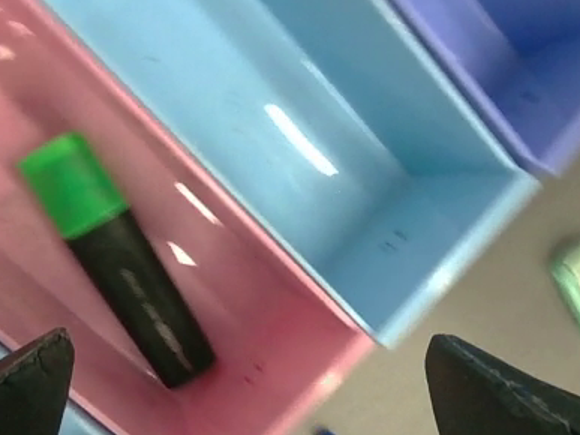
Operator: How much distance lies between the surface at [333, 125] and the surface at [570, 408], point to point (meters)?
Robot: 0.176 m
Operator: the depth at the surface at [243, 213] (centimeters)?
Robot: 16.8 cm
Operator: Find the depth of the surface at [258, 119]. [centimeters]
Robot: 24.3 cm
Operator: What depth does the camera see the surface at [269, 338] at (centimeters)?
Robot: 22.4 cm
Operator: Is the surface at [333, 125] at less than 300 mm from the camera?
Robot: Yes
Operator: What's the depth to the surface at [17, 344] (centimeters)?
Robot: 16.4 cm
